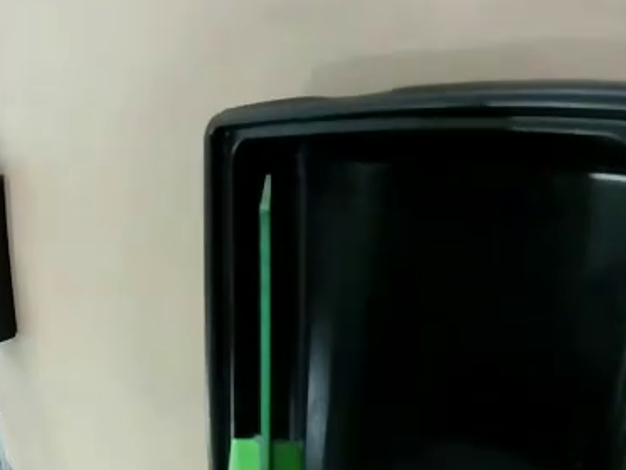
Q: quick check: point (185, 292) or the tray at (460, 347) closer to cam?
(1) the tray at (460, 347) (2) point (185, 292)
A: 1
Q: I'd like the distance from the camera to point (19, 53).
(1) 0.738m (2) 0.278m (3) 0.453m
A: 3
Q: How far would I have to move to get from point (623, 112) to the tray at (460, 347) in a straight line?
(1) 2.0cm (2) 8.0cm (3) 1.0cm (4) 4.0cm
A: 2
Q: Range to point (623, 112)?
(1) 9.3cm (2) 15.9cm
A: 1
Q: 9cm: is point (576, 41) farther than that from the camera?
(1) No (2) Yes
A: 2
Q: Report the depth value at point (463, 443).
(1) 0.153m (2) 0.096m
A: 1
